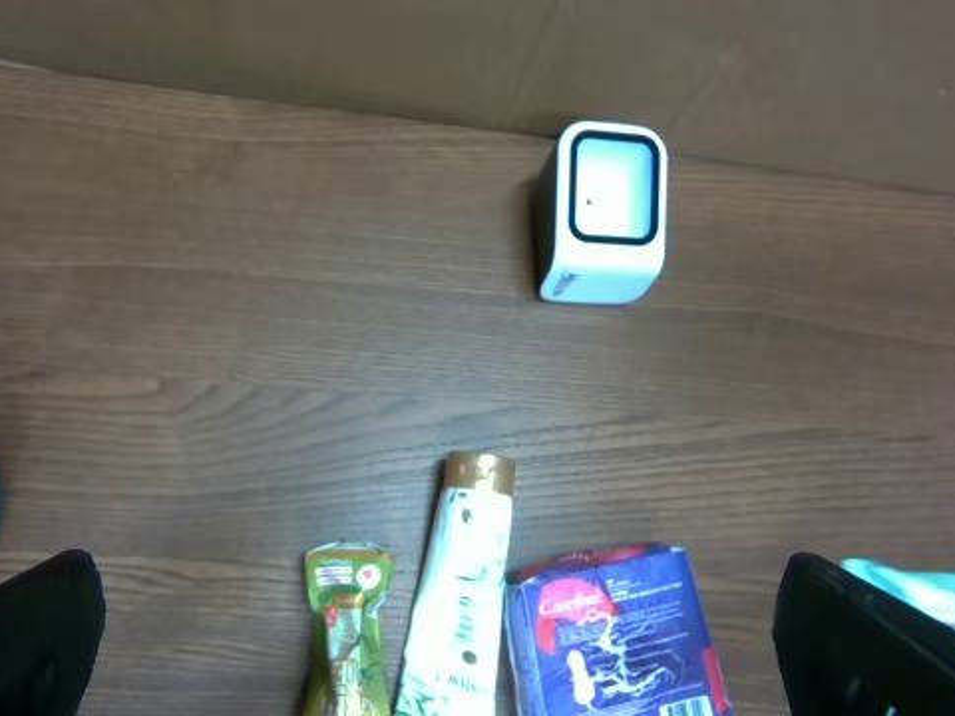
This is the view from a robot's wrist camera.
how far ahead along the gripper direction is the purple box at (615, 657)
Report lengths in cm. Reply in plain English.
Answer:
The forward distance from the fingertips along the gripper's axis to the purple box at (615, 657) is 20.5 centimeters.
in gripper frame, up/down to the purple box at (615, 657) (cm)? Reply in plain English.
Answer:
Seen from the wrist camera, the purple box at (615, 657) sits off the gripper axis vertically, at 26.7 centimeters down.
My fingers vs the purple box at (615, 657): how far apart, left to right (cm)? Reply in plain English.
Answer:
The left/right gap between the gripper fingers and the purple box at (615, 657) measures 11.4 centimeters to the right.
